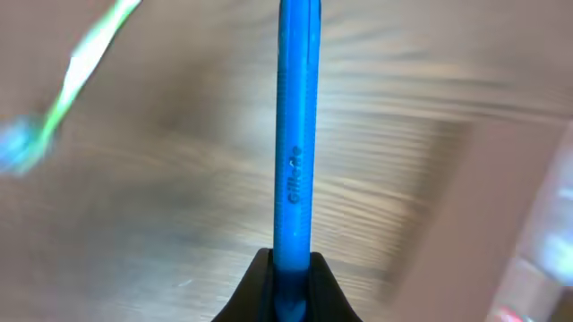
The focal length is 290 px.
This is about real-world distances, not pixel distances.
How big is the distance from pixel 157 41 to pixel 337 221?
19.5cm

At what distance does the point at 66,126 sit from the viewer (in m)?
0.199

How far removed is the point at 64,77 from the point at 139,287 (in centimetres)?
16.3

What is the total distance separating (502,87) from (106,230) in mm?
347

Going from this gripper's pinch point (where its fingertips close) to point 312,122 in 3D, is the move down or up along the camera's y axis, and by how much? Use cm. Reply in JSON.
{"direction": "up", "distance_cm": 4.4}

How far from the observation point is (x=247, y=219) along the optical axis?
233 mm

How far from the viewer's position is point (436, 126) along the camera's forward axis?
0.249m

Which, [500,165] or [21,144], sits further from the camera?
[500,165]

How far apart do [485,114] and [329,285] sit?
10.22 inches

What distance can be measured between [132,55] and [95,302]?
7.45 inches

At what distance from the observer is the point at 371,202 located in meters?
0.250

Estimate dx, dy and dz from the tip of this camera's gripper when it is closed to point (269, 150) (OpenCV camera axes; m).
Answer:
(-0.013, -0.042, 0.131)

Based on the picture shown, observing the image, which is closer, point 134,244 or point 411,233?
point 134,244

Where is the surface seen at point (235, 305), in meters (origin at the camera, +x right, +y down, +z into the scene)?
(-0.011, 0.029, 0.059)

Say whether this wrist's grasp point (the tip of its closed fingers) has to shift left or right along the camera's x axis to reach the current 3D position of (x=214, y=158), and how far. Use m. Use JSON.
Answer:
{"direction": "left", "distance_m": 0.054}

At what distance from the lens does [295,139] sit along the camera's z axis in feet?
0.239

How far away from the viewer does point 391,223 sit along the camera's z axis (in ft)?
0.844

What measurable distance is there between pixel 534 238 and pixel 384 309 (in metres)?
0.169

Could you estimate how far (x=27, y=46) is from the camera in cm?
18.7

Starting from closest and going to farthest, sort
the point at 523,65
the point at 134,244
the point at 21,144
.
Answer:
the point at 21,144
the point at 134,244
the point at 523,65

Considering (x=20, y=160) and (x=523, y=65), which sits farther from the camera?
(x=523, y=65)

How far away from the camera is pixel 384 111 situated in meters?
0.238

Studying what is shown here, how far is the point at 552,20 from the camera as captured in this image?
0.823 feet

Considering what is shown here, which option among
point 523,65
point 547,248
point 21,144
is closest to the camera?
point 21,144

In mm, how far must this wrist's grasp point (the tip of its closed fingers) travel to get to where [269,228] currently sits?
145

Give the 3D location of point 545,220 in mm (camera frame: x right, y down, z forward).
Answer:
(258, 59, 287)

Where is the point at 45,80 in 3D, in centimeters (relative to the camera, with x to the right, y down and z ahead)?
(-16.1, -5.5, 19.2)
